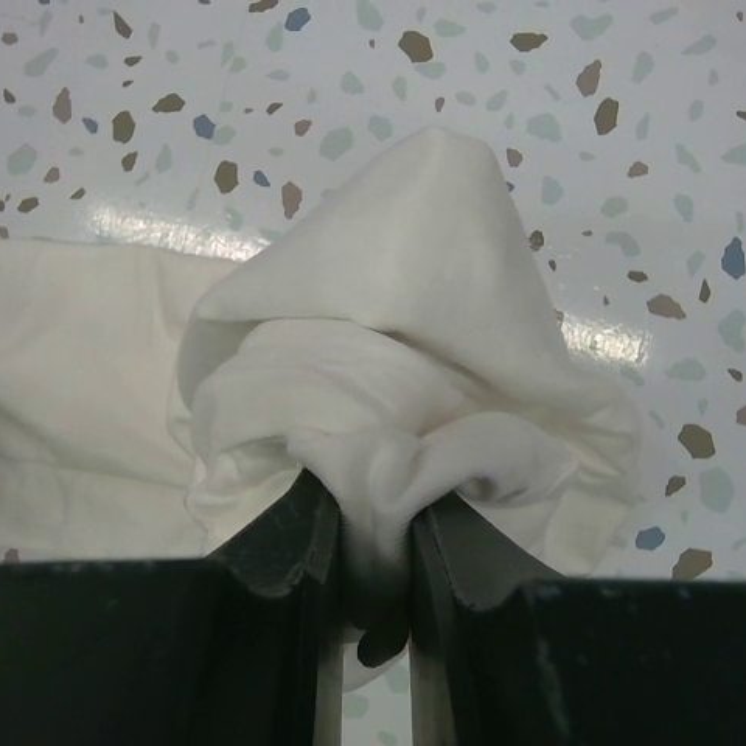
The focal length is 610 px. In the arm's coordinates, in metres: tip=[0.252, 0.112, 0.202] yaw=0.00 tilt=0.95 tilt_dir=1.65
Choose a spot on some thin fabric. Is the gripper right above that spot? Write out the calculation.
Thin fabric: at (386, 356)
Where the gripper would land: (417, 437)
Offset right in the picture ≈ 0.004 m
Offset up in the picture ≈ 0.022 m
Picture right, in the arm's axes = (cos(yaw), sin(yaw)) = (cos(0.00), sin(0.00)) = (1.000, 0.000)
Picture up, in the arm's axes = (-sin(yaw), cos(yaw)) = (0.000, 1.000)
Move = offset right × picture right + offset up × picture up = 0.004 × (1.000, 0.000) + 0.022 × (0.000, 1.000) = (0.004, 0.022) m
Goal = tip + move = (0.252, 0.112) + (0.004, 0.022) = (0.256, 0.134) m
Distance to move = √(0.004² + 0.022²) = 0.022 m
Lined up (within 0.02 m)? 0.022 ≥ 0.02, so no
